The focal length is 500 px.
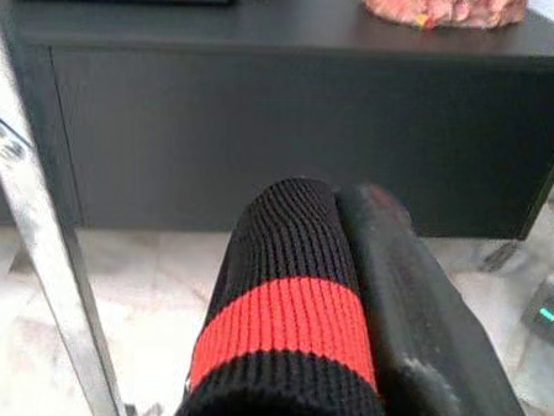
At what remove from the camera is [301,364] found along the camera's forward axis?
65 millimetres

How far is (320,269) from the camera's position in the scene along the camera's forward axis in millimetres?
65

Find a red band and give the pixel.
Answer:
(290,326)

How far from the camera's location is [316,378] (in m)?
0.064

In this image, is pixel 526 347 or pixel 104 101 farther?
pixel 526 347

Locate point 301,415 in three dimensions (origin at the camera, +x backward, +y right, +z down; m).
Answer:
(-0.062, 0.003, 0.025)

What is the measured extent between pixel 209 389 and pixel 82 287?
0.244 m

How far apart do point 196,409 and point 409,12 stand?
793mm

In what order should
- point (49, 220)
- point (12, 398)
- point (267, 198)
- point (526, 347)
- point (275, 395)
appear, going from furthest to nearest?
point (526, 347), point (12, 398), point (49, 220), point (267, 198), point (275, 395)

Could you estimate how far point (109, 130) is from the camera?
721mm

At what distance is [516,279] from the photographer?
3.830ft

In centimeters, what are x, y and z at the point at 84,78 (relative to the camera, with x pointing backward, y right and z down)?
(-66.4, -26.4, -17.8)

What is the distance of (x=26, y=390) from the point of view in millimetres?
861

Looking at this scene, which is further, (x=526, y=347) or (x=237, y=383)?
(x=526, y=347)

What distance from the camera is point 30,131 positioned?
204 millimetres

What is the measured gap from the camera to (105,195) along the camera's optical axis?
2.623ft

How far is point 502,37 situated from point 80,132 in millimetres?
641

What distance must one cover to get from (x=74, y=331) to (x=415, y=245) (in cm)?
28.3
